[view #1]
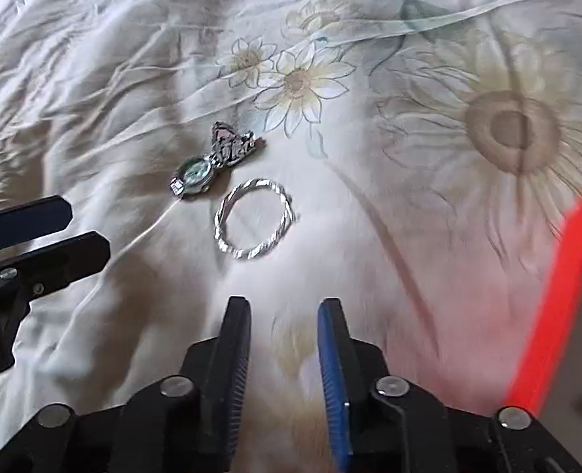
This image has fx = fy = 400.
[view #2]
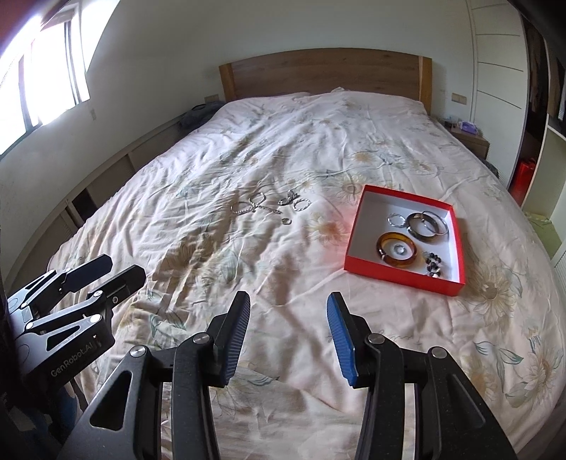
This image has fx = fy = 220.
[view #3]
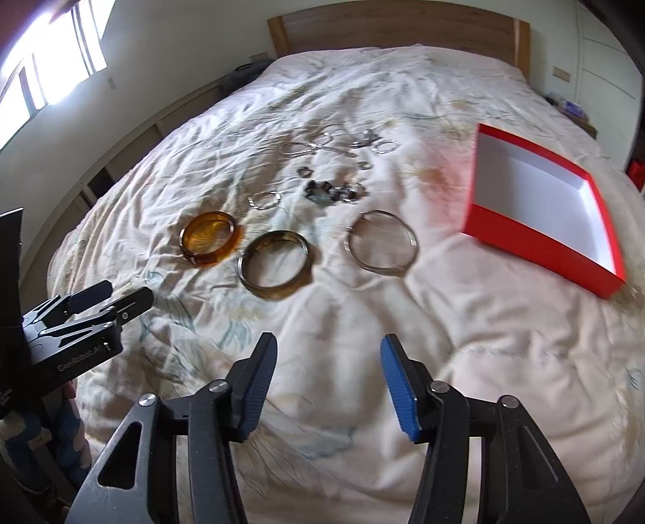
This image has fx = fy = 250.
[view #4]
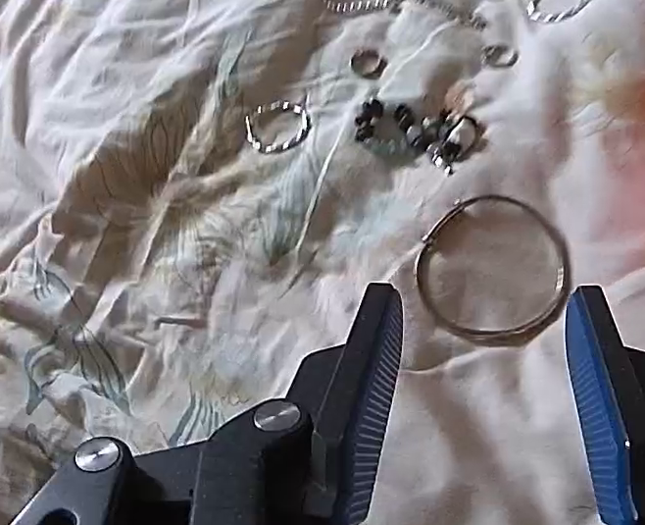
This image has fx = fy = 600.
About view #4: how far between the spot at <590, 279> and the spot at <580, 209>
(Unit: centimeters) About 3.7 cm apart.
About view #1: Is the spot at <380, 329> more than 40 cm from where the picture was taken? no
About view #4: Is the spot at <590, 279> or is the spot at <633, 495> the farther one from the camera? I'd go with the spot at <590, 279>.
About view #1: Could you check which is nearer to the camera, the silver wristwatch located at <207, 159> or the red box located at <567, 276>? Looks like the red box.
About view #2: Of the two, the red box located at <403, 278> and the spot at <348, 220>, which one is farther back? The farther one is the spot at <348, 220>.
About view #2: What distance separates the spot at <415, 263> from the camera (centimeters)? Maybe 33.1 cm.
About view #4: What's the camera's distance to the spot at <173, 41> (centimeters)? Roughly 43.7 cm.
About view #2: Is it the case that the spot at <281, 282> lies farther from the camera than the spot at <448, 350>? yes
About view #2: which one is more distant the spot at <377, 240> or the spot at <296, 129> The spot at <296, 129> is farther.
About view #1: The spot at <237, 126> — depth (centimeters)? 21.2 cm, roughly.
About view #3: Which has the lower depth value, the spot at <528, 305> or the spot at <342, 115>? The spot at <528, 305>, it seems.
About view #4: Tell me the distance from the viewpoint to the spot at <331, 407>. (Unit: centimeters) Approximately 8.7 cm.
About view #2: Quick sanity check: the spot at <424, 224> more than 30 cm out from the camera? yes
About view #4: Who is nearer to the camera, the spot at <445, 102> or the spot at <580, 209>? The spot at <580, 209> is closer.
